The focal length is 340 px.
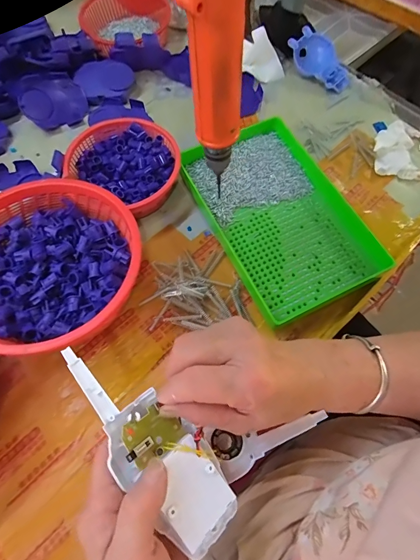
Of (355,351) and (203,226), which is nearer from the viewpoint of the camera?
(355,351)

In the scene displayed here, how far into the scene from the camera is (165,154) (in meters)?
0.425

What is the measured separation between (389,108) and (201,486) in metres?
0.543

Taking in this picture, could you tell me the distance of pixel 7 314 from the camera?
0.326 meters

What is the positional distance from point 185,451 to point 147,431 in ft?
0.101

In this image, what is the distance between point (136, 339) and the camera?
0.365m

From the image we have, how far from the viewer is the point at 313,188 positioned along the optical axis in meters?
0.420

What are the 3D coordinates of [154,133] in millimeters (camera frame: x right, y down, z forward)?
(-69, -183, 430)

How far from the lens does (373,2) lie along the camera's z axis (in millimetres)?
612

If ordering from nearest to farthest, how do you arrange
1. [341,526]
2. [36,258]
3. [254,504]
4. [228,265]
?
[341,526] < [254,504] < [36,258] < [228,265]

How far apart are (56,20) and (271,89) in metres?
0.376

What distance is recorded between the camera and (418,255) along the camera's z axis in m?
1.143

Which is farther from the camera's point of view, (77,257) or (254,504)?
(77,257)

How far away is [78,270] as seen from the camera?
1.170ft

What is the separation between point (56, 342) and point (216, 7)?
0.255 meters

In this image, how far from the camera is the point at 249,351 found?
0.219m

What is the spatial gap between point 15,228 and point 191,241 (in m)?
0.189

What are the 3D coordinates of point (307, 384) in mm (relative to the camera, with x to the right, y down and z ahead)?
(72, 77, 250)

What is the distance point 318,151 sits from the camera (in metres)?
0.464

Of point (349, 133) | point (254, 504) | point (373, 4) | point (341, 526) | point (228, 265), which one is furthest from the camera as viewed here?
point (373, 4)

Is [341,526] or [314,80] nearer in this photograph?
[341,526]

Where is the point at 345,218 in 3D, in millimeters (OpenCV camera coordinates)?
(156, -71, 391)

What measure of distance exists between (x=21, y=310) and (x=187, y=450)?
0.712ft
